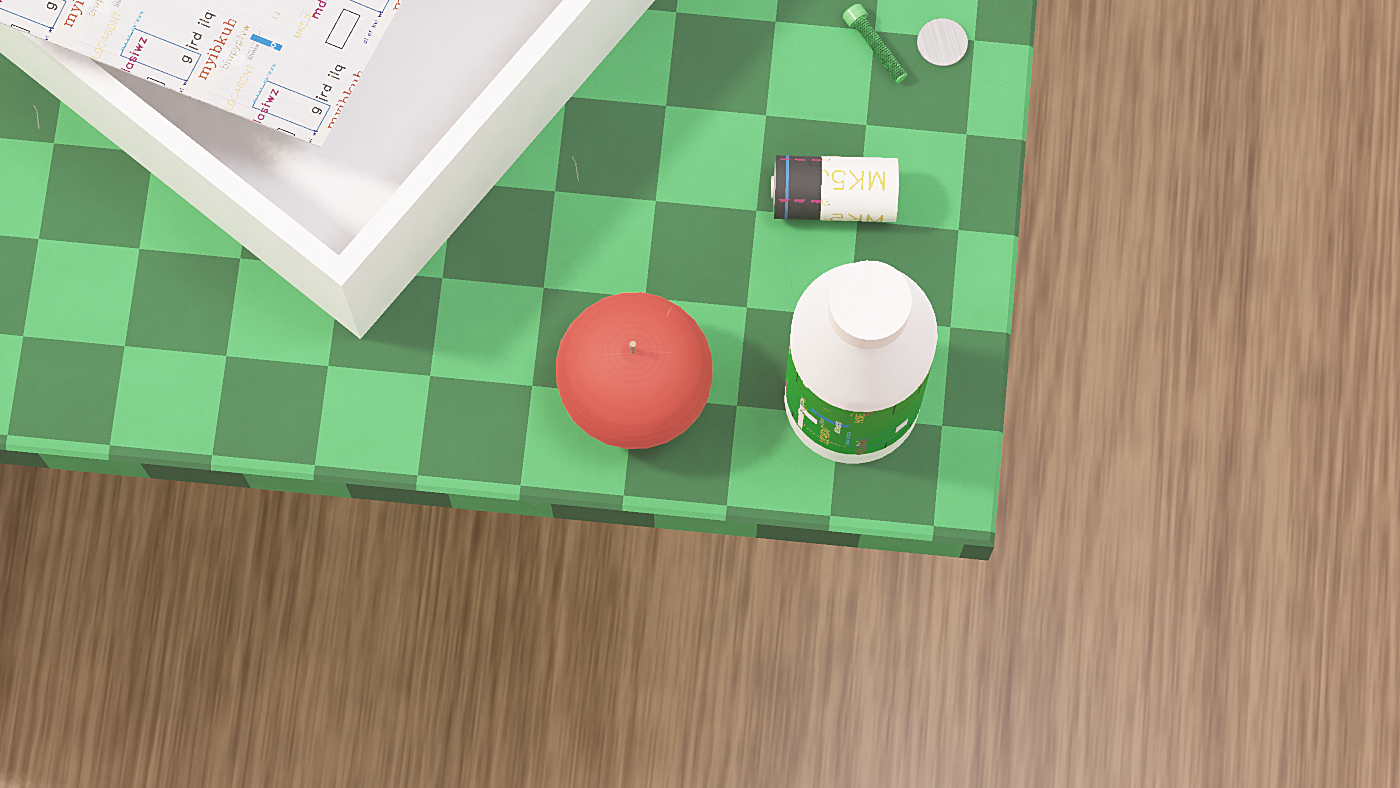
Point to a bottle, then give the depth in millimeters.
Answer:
(859, 361), 1215 millimeters

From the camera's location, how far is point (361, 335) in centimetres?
133.6

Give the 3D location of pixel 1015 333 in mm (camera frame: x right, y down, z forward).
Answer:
(206, -39, 2148)

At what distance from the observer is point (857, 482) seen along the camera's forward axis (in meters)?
1.323

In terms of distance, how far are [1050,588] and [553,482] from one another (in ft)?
2.744

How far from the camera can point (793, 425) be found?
1323 mm

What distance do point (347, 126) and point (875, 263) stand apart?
0.269 meters

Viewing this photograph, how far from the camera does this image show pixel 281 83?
1.287 meters

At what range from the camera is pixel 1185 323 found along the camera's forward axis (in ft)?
7.055

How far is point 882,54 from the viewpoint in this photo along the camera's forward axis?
136.2 cm

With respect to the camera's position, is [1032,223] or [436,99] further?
[1032,223]

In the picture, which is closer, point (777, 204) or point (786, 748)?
point (777, 204)

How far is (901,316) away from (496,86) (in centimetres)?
20.0

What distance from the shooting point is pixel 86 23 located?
125.3 cm

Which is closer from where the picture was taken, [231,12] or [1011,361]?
[231,12]

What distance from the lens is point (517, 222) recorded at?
4.431 ft

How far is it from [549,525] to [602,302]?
830 millimetres

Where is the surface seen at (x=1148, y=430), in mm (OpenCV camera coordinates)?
(290, 24, 2132)

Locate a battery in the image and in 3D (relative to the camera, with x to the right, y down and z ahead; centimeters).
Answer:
[835, 188], at (5.5, -8.3, 132.8)
